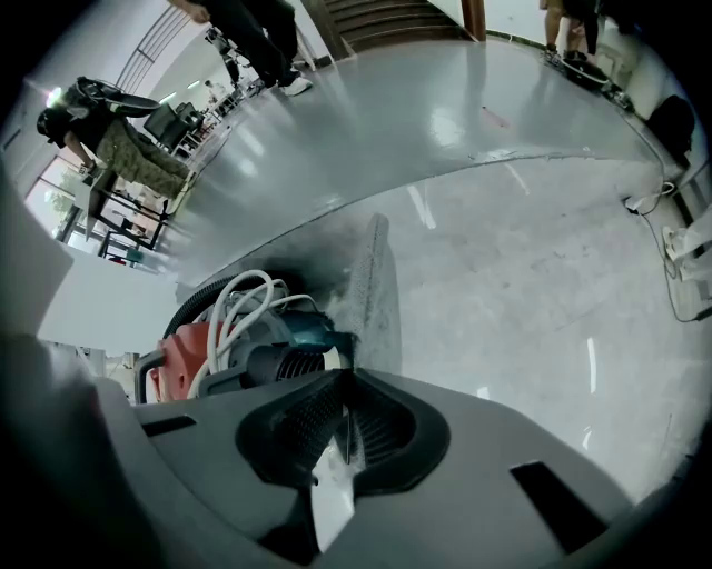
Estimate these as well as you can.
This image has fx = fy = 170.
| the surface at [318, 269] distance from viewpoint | 0.370 meters |
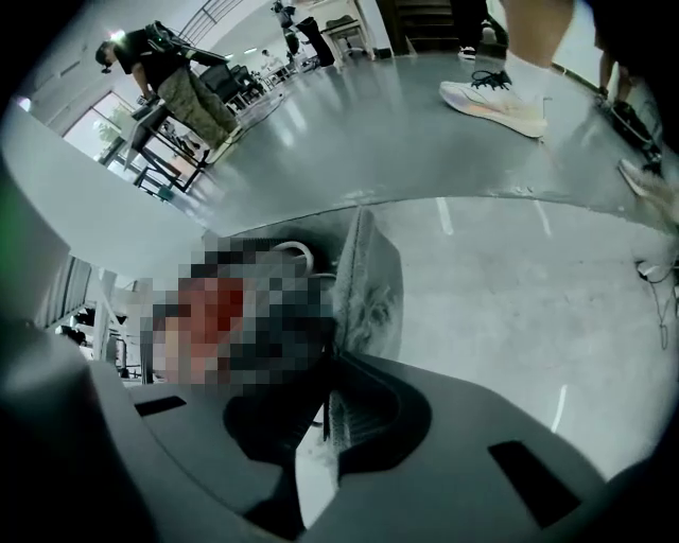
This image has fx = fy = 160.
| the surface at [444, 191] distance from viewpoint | 0.207 meters |
